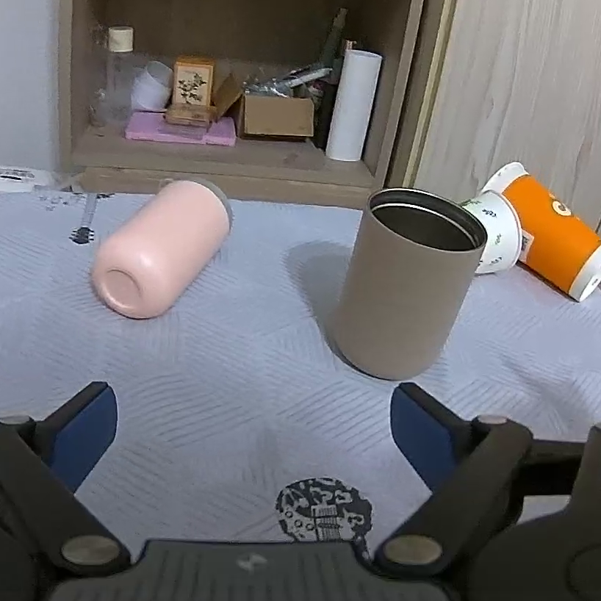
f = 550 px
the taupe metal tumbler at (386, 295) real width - 7 cm.
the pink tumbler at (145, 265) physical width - 6 cm.
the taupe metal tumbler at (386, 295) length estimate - 12 cm.
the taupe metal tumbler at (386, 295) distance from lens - 31 cm.
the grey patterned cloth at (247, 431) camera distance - 29 cm.
